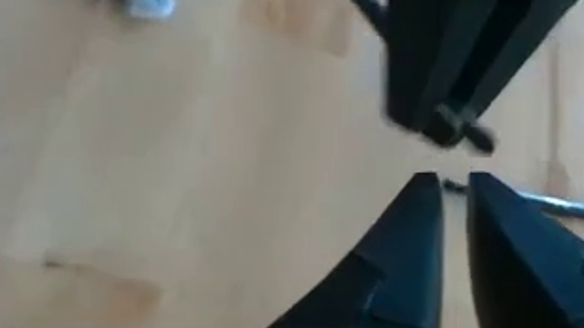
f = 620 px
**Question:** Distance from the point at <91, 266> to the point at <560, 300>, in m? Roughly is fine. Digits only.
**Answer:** 0.16

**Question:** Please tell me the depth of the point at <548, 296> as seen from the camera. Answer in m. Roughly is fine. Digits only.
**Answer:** 0.06

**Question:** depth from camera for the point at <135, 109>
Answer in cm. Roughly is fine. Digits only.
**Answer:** 21

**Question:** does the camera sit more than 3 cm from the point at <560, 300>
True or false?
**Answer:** True

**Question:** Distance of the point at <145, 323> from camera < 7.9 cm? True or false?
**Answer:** False

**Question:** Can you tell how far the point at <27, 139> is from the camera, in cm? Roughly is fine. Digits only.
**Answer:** 20

